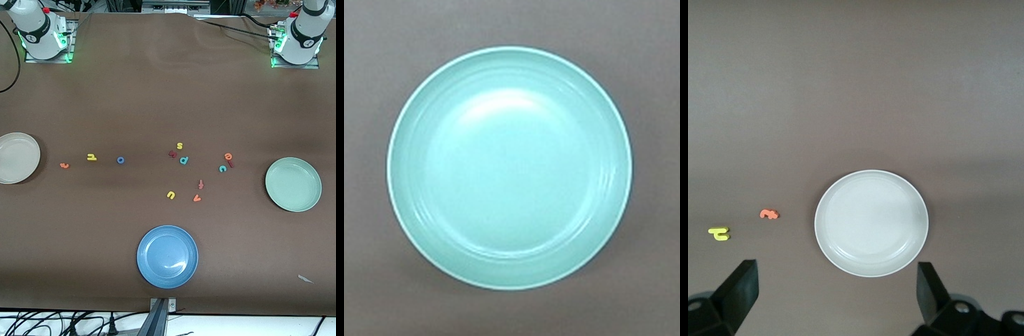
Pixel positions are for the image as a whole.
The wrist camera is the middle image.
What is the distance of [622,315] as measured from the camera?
1.837 ft

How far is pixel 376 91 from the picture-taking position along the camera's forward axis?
531 millimetres

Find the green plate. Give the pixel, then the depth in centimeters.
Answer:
(512, 168), 53.8 centimeters

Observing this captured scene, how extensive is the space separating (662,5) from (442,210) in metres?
0.25

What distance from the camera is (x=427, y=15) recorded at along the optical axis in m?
0.53

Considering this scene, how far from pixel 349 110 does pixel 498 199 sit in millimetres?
144

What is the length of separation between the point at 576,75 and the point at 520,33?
60 mm

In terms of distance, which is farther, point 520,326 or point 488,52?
point 520,326

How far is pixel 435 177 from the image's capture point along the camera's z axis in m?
0.53

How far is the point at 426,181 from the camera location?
531 mm

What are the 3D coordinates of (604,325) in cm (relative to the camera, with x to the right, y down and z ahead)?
(8.1, 13.9, 56.0)

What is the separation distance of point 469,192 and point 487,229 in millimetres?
34

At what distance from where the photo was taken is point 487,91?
530mm

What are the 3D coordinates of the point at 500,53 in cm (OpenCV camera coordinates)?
(-1.0, -8.9, 51.3)

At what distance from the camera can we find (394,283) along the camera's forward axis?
545mm

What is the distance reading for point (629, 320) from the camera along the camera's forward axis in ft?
1.84
